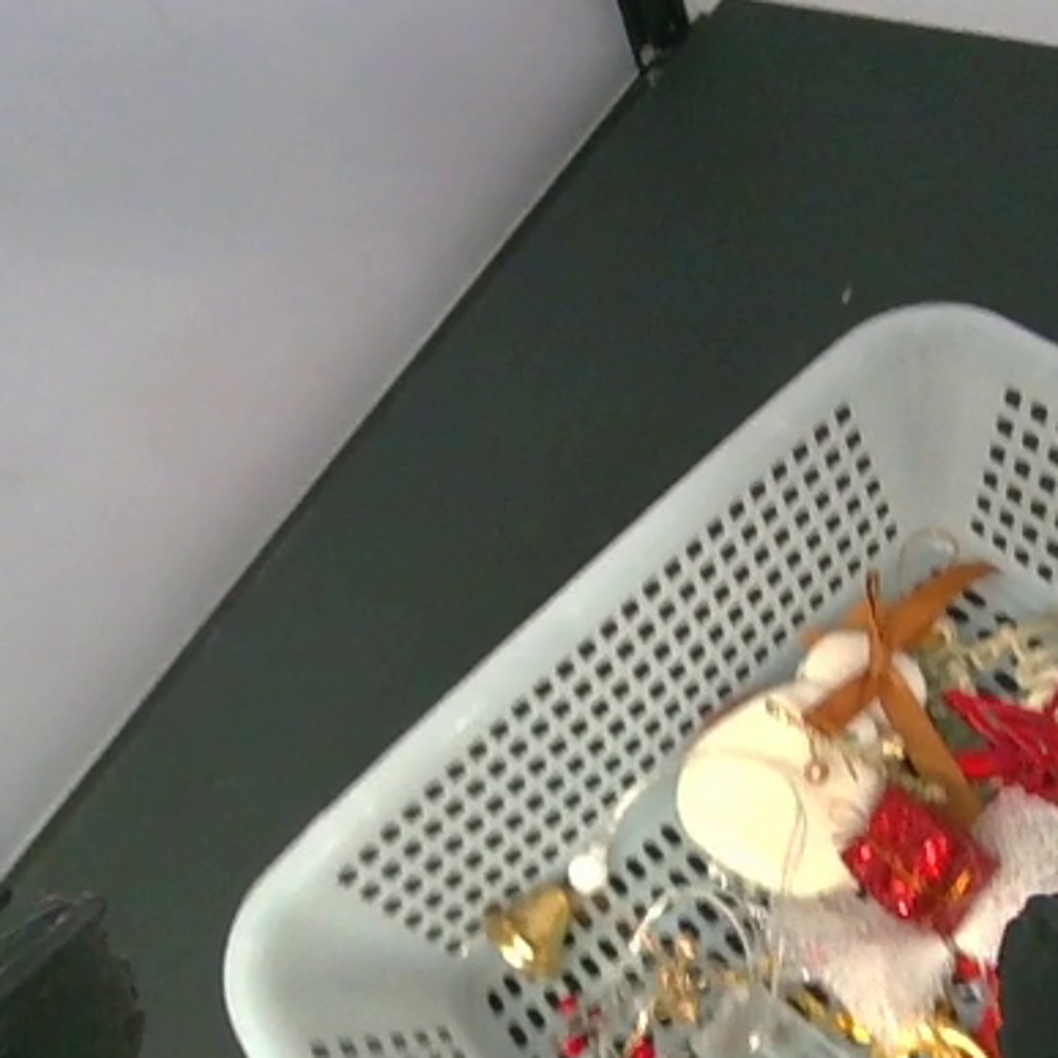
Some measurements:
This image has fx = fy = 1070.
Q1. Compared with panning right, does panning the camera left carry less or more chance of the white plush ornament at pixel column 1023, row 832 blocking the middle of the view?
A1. less

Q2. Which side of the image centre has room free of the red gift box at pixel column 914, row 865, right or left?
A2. left

